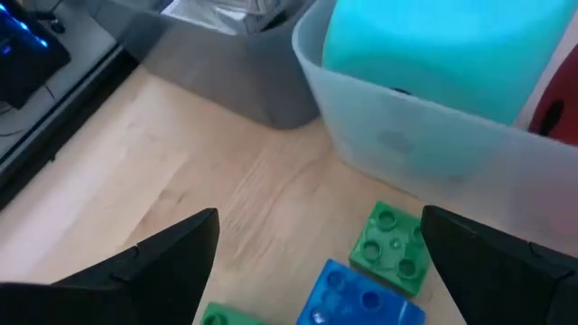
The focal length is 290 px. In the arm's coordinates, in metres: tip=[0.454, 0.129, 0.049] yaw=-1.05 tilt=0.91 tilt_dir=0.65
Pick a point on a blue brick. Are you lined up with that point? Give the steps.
Blue brick: at (362, 297)
Where the gripper would land if lowered straight down: (328, 253)
Offset right in the image ≈ 0.015 m
Offset up in the image ≈ -0.025 m
Image right, in the arm's axes = (cos(yaw), sin(yaw)) = (cos(-1.05), sin(-1.05)) = (0.498, -0.867)
Image up, in the arm's axes = (-sin(yaw), cos(yaw)) = (0.867, 0.498)
Move = offset right · image right + offset up · image up = 0.015 · (0.498, -0.867) + (-0.025) · (0.867, 0.498) = (-0.014, -0.025) m
New position = tip + move = (0.454, 0.129) + (-0.014, -0.025) = (0.440, 0.104) m
Distance to move = √((-0.014)² + (-0.025)²) = 0.029 m
Lined up (within 0.02 m)? 0.029 ≥ 0.02, so no
